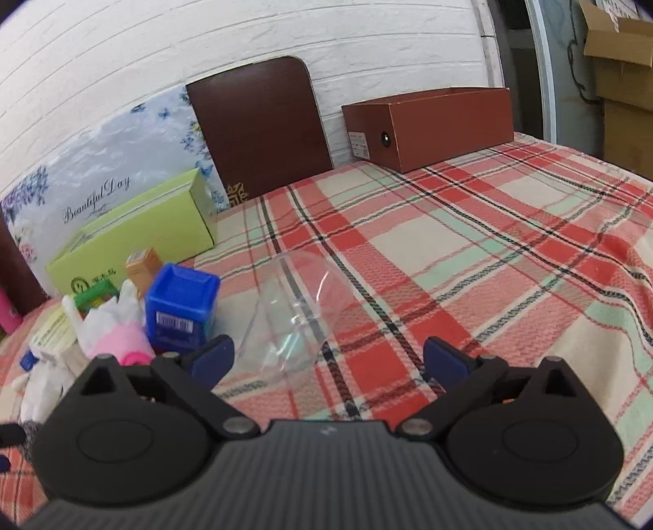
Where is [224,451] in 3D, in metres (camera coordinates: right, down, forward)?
(-0.020, 0.035, 0.047)

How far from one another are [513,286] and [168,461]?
24.4 centimetres

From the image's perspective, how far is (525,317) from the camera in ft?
0.590

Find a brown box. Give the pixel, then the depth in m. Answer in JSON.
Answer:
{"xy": [433, 126], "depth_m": 0.410}

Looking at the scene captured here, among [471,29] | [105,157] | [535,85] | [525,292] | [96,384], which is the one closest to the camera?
[96,384]

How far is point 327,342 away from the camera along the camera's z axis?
0.708 ft

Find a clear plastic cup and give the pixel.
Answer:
(294, 314)

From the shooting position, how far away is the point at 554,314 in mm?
171

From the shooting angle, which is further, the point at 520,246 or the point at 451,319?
the point at 520,246

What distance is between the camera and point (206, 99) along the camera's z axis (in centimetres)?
42.9

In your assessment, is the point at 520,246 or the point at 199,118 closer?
the point at 520,246

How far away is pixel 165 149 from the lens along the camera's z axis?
44.1 centimetres

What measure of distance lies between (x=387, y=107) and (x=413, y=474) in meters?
0.430

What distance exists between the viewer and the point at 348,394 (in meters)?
0.175

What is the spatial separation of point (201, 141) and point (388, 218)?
0.347m

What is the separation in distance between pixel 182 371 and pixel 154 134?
498mm

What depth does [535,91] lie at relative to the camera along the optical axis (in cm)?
141.7

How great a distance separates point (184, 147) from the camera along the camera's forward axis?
0.452 m

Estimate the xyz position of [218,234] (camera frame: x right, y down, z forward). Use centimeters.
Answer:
(-16.1, -4.5, 42.4)
